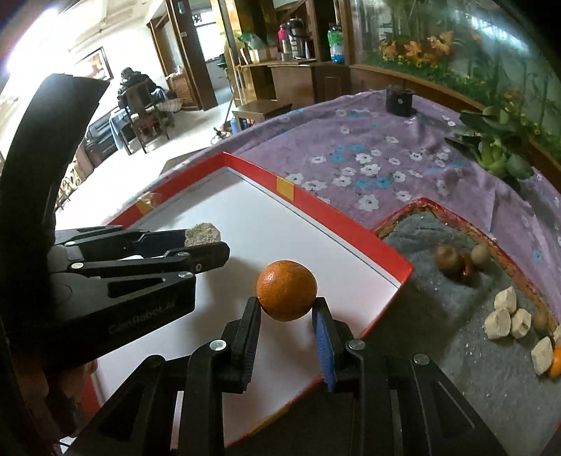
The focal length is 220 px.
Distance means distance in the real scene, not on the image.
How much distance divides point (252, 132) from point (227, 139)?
0.044 m

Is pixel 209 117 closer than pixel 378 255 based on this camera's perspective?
No

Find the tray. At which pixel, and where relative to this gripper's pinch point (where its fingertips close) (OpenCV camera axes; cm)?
[337, 218], offset (4.1, -6.1, 3.5)

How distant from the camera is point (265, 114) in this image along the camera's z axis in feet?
3.693

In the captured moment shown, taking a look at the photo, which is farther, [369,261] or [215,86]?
[215,86]

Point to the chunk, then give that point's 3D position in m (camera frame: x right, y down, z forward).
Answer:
(202, 234), at (-0.062, -0.012, 0.161)

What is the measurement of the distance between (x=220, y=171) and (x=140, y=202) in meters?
0.114

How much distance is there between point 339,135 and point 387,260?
0.818 ft

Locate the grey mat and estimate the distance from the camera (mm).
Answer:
(438, 351), 113 mm

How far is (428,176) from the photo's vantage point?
221mm

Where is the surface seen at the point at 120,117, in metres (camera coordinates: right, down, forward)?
(-2.344, -1.901, 2.008)

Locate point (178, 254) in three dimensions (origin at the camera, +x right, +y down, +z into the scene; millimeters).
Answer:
(-59, 3, 112)

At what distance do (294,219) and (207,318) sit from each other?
11.5 cm

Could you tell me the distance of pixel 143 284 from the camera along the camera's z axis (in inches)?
2.94

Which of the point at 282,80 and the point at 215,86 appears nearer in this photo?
the point at 282,80

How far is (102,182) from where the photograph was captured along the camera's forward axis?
2.147 metres

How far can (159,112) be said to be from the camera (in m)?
2.235

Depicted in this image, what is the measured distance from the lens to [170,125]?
264.3cm

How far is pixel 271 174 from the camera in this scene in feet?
0.676

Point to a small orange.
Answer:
(556, 358)

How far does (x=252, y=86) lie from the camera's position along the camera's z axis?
1581 mm
